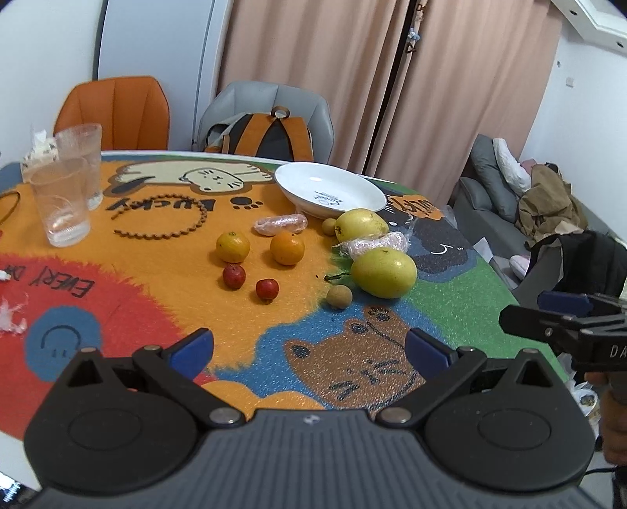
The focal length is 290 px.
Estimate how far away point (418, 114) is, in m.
1.62
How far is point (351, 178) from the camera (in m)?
0.58
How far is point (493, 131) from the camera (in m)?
1.84
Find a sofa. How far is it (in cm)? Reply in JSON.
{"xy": [510, 188], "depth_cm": 179.1}
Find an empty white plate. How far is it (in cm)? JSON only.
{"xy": [329, 190], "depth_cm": 56.0}
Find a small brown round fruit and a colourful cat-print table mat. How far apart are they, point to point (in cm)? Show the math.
Small brown round fruit: at (338, 296), depth ≈ 31.3 cm
Colourful cat-print table mat: at (164, 274), depth ≈ 29.8 cm
Offset in the image plane ≈ 19.6 cm
Depth offset = 31.3 - 29.8 = 1.5 cm
Straight-line distance = √(offset in the image plane² + depth offset²) = √(19.6² + 1.5²) = 19.7 cm
